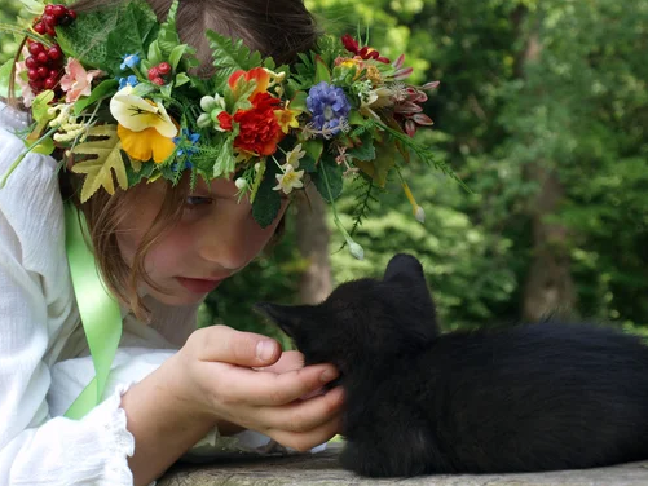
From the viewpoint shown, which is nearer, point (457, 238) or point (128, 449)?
point (128, 449)

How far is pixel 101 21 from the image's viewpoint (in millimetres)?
2101

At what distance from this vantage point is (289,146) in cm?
204

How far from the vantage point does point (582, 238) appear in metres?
19.9

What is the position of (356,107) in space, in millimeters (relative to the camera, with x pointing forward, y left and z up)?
(2091, -72, 302)

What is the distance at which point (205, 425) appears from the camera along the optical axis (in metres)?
1.85

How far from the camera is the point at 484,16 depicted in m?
20.1

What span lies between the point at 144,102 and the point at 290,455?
0.85 metres

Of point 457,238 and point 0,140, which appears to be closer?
point 0,140

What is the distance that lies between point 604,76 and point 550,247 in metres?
3.75

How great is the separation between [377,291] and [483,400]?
0.37 meters

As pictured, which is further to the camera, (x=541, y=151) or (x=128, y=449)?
(x=541, y=151)

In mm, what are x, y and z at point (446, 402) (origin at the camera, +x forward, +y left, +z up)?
(1612, -213, -277)

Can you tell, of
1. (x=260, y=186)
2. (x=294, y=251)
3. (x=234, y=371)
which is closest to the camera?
(x=234, y=371)

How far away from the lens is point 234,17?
2109mm

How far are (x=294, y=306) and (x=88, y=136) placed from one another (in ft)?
2.06

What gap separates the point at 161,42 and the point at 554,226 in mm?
17797

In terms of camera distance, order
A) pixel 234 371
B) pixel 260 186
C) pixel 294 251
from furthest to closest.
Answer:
1. pixel 294 251
2. pixel 260 186
3. pixel 234 371

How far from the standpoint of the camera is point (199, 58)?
2.04 meters

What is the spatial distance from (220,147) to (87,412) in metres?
0.61

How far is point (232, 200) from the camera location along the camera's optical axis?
6.74ft

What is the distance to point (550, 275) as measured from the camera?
1908 cm

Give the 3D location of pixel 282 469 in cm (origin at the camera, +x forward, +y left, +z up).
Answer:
(182, 8, -44)
